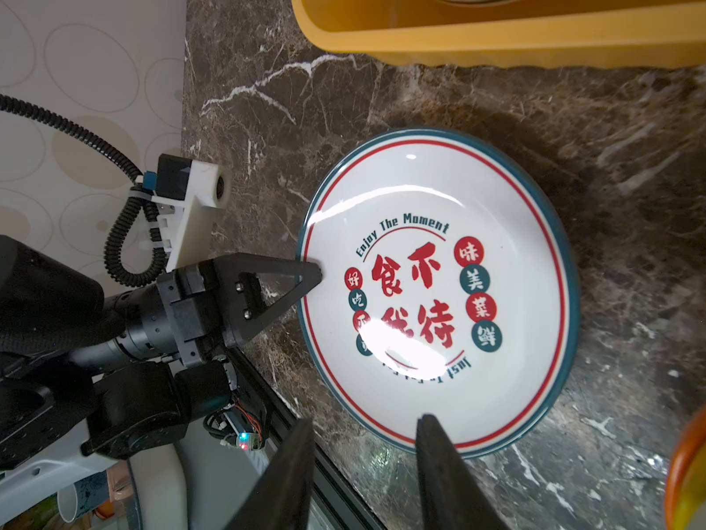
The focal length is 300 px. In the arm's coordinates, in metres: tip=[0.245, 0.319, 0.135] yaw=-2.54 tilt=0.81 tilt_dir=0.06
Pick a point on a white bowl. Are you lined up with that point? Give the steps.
White bowl: pixel (435, 238)
Spot straight below the gripper: (487, 340)
Error right in the picture ≈ -0.034 m
Error up in the picture ≈ 0.057 m
Picture right, in the arm's axes = (cos(yaw), sin(yaw)) = (cos(-2.54), sin(-2.54)) = (-0.824, -0.566)
Picture up, in the arm's axes = (-sin(yaw), cos(yaw)) = (0.566, -0.824)
Move = error right × picture right + error up × picture up = -0.034 × (-0.824, -0.566) + 0.057 × (0.566, -0.824) = (0.060, -0.028) m
New position = tip + move = (0.245, 0.319) + (0.060, -0.028) = (0.305, 0.291) m
Distance to move = √(0.060² + (-0.028)²) = 0.066 m
Lined up (within 0.02 m)? 0.066 ≥ 0.02, so no
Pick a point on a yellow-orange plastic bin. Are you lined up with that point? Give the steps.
Yellow-orange plastic bin: pixel (606, 34)
Spot straight below the gripper: (487, 340)
Error right in the picture ≈ 0.053 m
Error up in the picture ≈ 0.112 m
Picture right, in the arm's axes = (cos(yaw), sin(yaw)) = (cos(-2.54), sin(-2.54)) = (-0.824, -0.566)
Picture up, in the arm's axes = (-sin(yaw), cos(yaw)) = (0.566, -0.824)
Move = error right × picture right + error up × picture up = 0.053 × (-0.824, -0.566) + 0.112 × (0.566, -0.824) = (0.020, -0.122) m
New position = tip + move = (0.245, 0.319) + (0.020, -0.122) = (0.265, 0.197) m
Distance to move = √(0.020² + (-0.122)²) = 0.124 m
Lined up (within 0.02 m)? 0.124 ≥ 0.02, so no
